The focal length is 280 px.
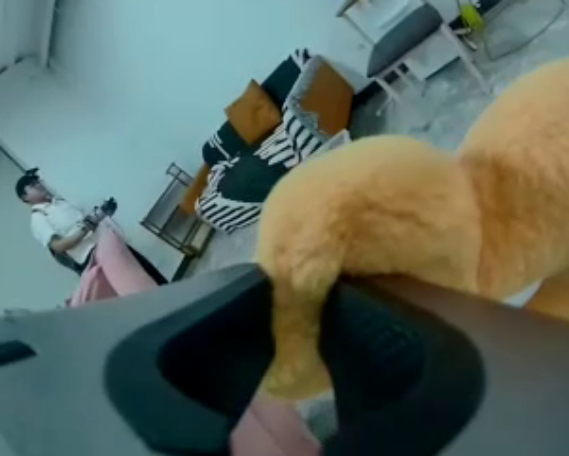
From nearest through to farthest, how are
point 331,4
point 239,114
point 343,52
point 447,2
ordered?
point 447,2 < point 331,4 < point 343,52 < point 239,114

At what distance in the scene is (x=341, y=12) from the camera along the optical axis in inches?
41.92

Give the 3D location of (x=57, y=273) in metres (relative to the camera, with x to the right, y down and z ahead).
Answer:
(-2.142, 0.588, 2.479)

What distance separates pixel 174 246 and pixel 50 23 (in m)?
2.637

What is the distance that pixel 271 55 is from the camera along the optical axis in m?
1.738

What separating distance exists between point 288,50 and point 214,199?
1.298 m

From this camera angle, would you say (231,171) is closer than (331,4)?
No

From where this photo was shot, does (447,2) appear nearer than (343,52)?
Yes

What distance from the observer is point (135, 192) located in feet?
9.587

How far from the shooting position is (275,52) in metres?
1.706

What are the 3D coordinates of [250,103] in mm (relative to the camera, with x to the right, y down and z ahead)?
(-259, -885, 1909)

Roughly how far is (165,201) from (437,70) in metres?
2.878

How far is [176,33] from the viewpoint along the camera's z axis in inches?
69.43

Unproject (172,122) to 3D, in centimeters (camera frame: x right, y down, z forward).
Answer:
(-114.0, -99.5, 260.8)

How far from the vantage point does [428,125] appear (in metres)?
1.211

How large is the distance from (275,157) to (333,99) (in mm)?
511

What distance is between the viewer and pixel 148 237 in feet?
9.651

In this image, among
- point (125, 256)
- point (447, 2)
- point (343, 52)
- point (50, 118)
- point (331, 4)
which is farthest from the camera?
point (50, 118)

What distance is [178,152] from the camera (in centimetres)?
297.2

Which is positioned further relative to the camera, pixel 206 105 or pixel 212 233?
pixel 212 233

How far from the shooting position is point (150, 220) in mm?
2934

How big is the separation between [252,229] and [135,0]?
208.2 centimetres

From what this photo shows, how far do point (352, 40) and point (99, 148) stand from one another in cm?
279.9
